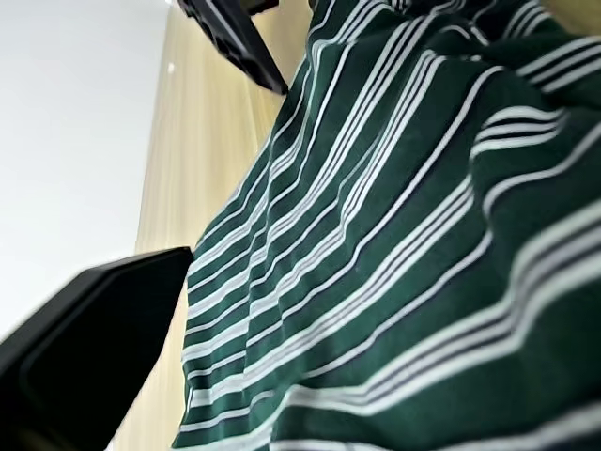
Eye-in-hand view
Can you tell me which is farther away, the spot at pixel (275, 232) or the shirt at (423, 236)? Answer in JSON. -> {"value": "spot at pixel (275, 232)"}
